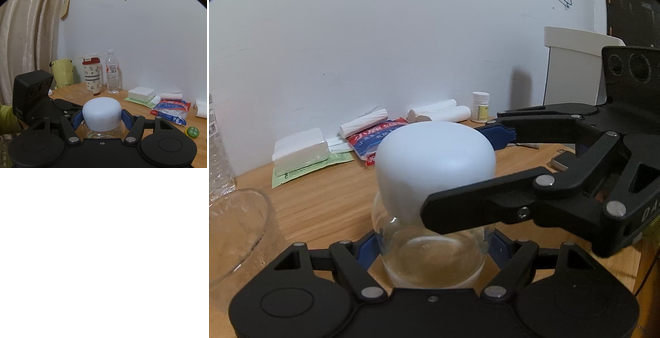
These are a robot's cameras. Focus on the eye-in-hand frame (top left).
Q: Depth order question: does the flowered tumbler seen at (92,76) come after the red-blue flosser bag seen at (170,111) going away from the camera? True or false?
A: true
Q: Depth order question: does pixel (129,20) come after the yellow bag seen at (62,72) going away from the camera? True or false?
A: false
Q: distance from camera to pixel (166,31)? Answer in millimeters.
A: Approximately 269 mm.
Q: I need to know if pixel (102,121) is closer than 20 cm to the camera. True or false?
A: true
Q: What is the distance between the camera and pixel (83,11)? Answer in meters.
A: About 0.615 m from the camera.
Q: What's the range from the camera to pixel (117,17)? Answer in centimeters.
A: Maybe 41.7 cm.
